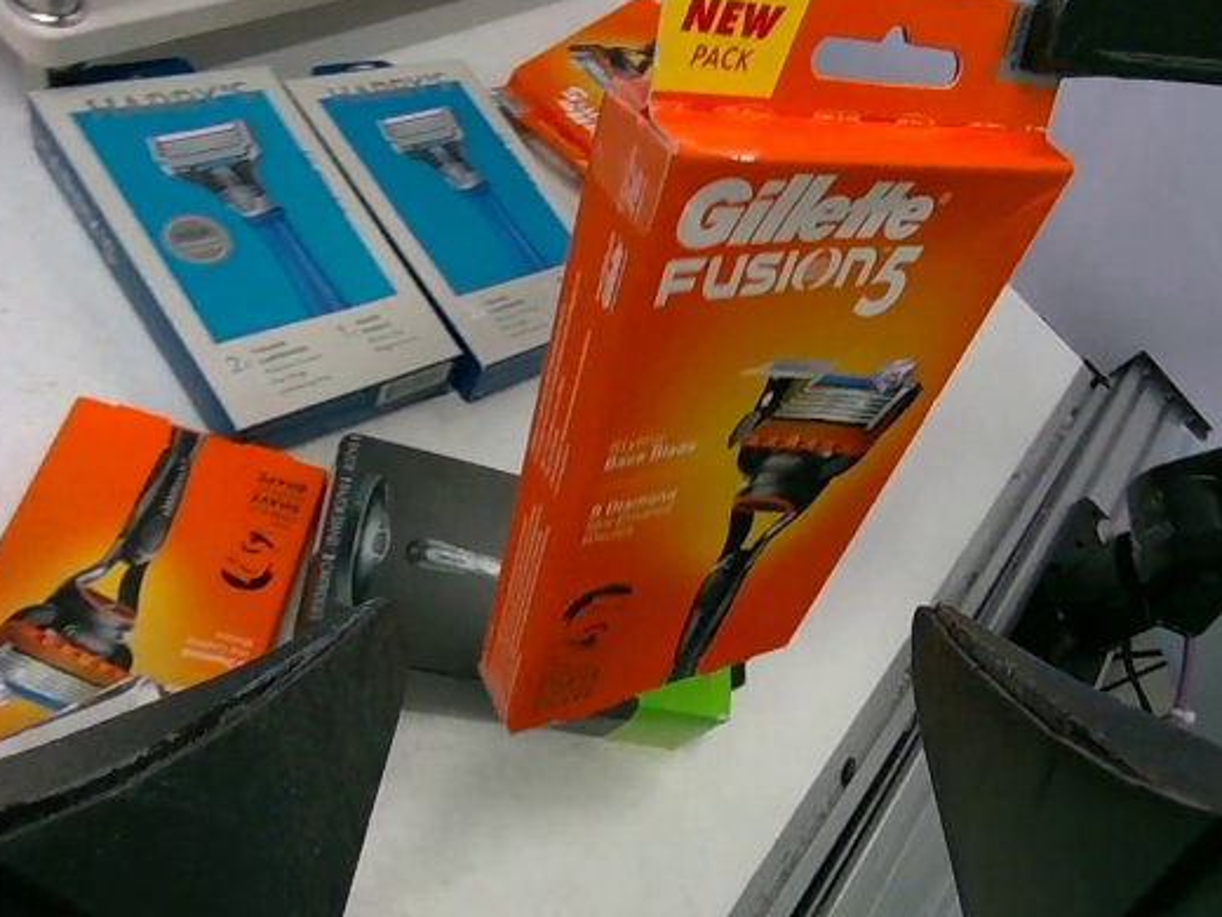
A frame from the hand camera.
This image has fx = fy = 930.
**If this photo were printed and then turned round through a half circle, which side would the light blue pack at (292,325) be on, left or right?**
right

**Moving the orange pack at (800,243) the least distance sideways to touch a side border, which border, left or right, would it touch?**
right

